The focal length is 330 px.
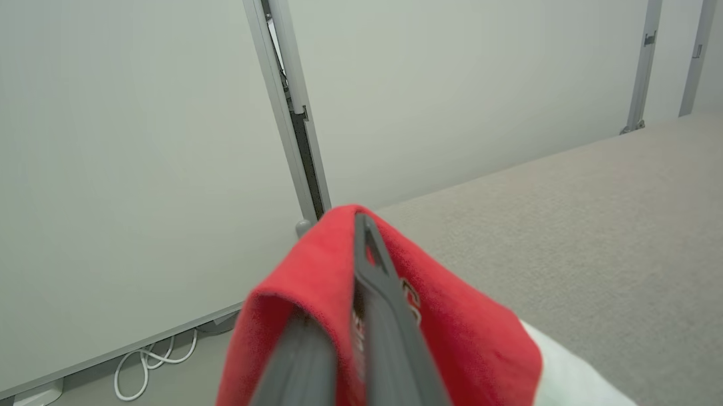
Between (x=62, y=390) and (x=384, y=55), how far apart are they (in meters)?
1.086

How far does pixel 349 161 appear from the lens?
766 millimetres

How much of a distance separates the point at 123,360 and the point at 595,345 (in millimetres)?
976

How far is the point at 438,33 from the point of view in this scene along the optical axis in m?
0.722

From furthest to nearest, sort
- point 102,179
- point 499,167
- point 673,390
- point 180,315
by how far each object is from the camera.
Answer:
point 499,167
point 180,315
point 102,179
point 673,390

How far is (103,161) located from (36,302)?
335mm

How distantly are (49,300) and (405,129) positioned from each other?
846 millimetres

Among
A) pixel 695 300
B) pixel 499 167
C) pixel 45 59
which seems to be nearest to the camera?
pixel 695 300

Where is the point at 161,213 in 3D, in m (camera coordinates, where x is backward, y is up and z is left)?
(-0.647, -0.021, 0.405)

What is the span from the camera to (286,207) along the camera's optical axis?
749 mm

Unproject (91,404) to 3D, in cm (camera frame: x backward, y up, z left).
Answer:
(-68.3, -45.4, 60.8)

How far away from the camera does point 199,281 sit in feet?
2.408

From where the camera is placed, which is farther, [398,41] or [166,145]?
[398,41]

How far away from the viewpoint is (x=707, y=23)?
85.0cm

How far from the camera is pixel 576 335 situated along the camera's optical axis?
0.861 feet

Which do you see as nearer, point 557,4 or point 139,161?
point 139,161

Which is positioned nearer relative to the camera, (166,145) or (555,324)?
(555,324)

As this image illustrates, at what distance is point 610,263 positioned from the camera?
32.2 centimetres

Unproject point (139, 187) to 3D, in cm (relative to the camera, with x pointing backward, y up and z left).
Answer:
(-61.4, 3.1, 43.0)

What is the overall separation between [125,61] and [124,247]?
0.358 m

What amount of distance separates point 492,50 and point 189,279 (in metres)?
0.890

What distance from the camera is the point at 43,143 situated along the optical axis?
52.8cm

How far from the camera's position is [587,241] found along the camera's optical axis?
14.05 inches
